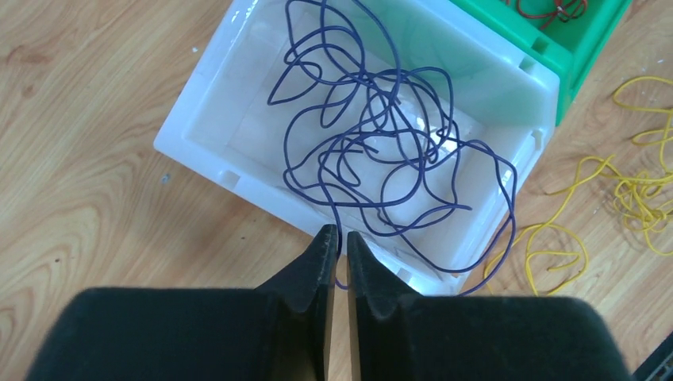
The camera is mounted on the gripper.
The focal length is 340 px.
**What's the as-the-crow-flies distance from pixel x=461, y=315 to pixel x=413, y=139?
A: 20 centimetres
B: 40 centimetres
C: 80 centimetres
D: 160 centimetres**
A

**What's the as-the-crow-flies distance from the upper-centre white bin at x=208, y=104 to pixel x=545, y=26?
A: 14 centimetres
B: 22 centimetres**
B

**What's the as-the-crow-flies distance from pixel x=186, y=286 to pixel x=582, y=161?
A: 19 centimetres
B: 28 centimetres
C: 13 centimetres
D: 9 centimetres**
B

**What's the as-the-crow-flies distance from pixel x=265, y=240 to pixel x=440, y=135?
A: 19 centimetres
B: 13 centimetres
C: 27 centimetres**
B

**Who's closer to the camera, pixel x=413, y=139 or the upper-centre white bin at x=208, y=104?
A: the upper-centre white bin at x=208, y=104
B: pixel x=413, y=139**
A

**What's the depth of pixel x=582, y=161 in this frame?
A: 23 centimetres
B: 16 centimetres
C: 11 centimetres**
A

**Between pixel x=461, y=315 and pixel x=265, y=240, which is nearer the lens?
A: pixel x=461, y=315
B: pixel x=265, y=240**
A

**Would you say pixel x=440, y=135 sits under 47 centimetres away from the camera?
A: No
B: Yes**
B

